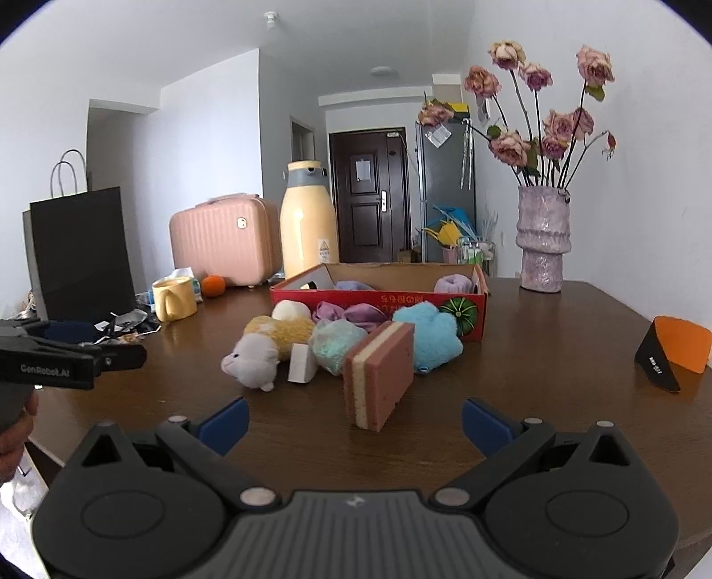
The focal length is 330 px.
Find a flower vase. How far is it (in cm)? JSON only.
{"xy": [543, 238], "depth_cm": 62.5}
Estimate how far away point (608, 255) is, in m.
0.643
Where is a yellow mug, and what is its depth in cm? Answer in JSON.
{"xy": [175, 297], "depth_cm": 61.3}
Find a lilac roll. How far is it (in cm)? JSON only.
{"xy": [454, 284], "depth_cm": 54.5}
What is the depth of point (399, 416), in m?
0.303
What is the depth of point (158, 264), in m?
3.338
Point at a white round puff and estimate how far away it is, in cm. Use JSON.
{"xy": [292, 309], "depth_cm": 45.8}
